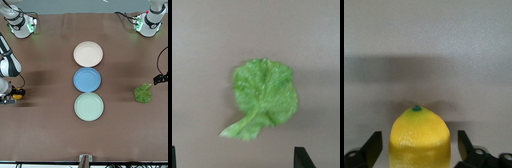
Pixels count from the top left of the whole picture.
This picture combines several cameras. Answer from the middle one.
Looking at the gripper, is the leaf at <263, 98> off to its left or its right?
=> Right.
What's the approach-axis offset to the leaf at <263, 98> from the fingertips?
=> Approximately 0.192 meters.
